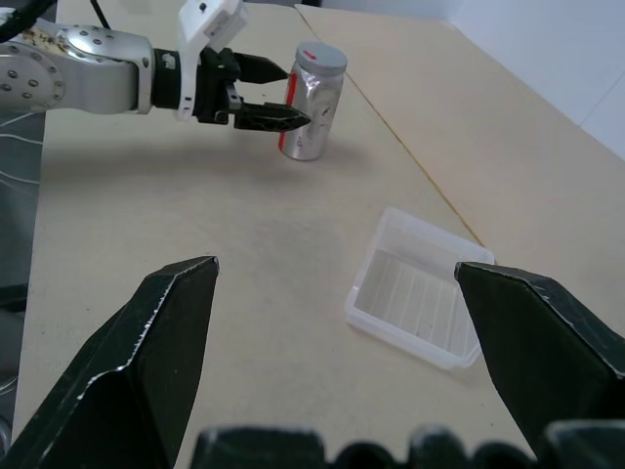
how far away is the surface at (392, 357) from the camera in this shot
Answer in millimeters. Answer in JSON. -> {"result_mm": 279}
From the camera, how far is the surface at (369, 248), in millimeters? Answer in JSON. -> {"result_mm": 349}
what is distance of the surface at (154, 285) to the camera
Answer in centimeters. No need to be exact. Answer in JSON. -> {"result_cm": 7}
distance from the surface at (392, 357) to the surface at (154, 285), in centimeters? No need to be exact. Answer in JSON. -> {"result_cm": 24}
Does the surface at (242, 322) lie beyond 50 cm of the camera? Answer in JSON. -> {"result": false}
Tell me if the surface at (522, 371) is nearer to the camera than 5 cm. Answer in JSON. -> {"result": false}
